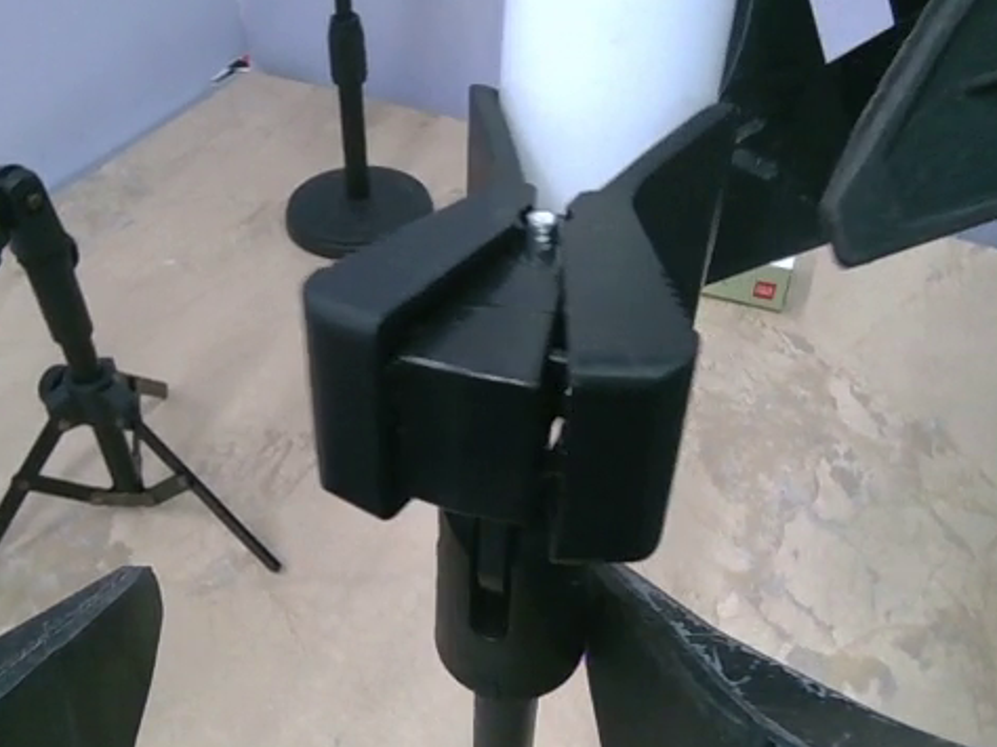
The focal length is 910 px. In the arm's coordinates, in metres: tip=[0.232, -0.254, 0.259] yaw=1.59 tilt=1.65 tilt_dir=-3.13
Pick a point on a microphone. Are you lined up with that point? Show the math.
Microphone: at (619, 43)
Going straight down, the gripper lands: below the picture
Error right in the picture ≈ 0.038 m
Error up in the picture ≈ 0.029 m
Picture right, in the arm's axes = (cos(yaw), sin(yaw)) = (cos(1.59), sin(1.59)) = (-0.019, 1.000)
Picture up, in the arm's axes = (-sin(yaw), cos(yaw)) = (-1.000, -0.019)
Move = error right × picture right + error up × picture up = 0.038 × (-0.019, 1.000) + 0.029 × (-1.000, -0.019) = (-0.030, 0.037) m
Target = tip + move = (0.232, -0.254) + (-0.030, 0.037) = (0.202, -0.217) m
Distance to move = √((-0.030)² + 0.037²) = 0.048 m
Lined up (within 0.02 m)? 0.048 ≥ 0.02, so no
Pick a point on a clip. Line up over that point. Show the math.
Clip: at (503, 367)
Going straight down, the gripper lands: below the picture
Error right in the picture ≈ 0.019 m
Error up in the picture ≈ -0.025 m (as if seen from straight overhead; perspective puts the point's pixel above the landing spot)
Picture right, in the arm's axes = (cos(yaw), sin(yaw)) = (cos(1.59), sin(1.59)) = (-0.019, 1.000)
Picture up, in the arm's axes = (-sin(yaw), cos(yaw)) = (-1.000, -0.019)
Move = error right × picture right + error up × picture up = 0.019 × (-0.019, 1.000) + (-0.025) × (-1.000, -0.019) = (0.025, 0.019) m
Target = tip + move = (0.232, -0.254) + (0.025, 0.019) = (0.257, -0.235) m
Distance to move = √(0.025² + 0.019²) = 0.031 m
Already lined up (within 0.02 m)? 0.031 ≥ 0.02, so no
